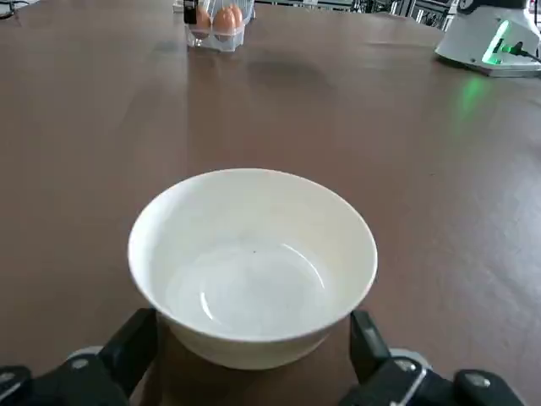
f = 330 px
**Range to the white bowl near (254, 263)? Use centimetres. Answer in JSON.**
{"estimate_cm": 20.4}

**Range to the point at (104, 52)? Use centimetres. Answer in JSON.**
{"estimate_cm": 54.5}

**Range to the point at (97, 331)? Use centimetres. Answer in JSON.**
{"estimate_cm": 16.5}

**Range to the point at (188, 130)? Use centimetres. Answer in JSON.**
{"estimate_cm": 34.9}

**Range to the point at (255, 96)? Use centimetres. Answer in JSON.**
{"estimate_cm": 44.6}

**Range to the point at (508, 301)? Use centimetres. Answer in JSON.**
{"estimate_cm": 20.6}

